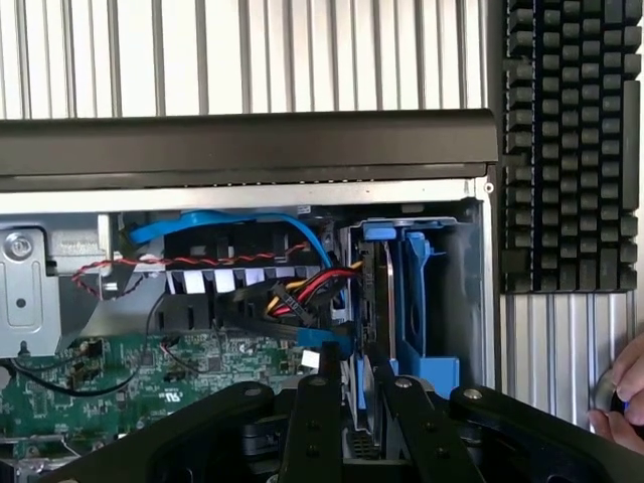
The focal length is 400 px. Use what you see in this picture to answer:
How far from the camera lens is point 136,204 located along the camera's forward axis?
0.195 metres

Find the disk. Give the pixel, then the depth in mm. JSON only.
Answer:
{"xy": [374, 333], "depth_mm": 219}

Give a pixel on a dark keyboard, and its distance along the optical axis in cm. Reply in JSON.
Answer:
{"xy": [569, 141], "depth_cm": 34.2}

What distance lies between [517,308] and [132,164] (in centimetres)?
35.4

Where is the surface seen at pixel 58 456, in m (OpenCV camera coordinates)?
(-0.230, 0.185, 0.343)

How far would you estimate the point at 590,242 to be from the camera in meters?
0.346

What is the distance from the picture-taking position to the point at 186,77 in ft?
1.195

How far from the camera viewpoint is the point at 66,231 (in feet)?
0.860

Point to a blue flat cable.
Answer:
(201, 218)

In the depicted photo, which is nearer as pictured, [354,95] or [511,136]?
[511,136]

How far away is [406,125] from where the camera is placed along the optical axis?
0.199 metres

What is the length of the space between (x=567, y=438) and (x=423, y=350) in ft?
0.527

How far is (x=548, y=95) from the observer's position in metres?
0.343

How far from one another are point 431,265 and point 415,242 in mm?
42

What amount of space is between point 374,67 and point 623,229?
0.269 metres

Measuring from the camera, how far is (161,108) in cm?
36.4

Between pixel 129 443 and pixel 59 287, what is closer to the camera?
pixel 129 443

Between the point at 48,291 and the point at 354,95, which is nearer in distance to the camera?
the point at 48,291

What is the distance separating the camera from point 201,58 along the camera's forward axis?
36.5cm

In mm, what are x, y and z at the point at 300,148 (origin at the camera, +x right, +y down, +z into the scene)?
(-10, -48, 195)
